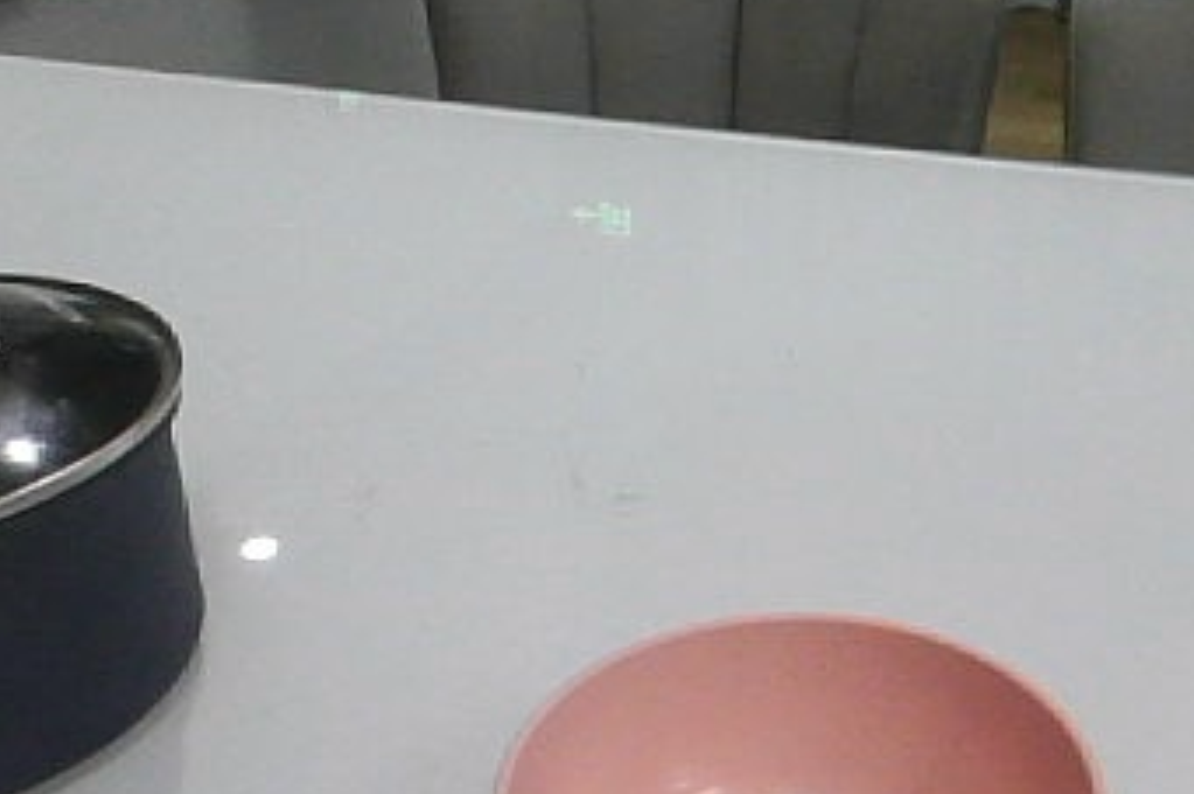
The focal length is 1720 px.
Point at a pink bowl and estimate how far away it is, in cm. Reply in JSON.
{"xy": [758, 729], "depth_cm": 43.6}
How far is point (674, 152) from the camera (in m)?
0.93
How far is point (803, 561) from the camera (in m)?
0.57
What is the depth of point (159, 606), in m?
0.49
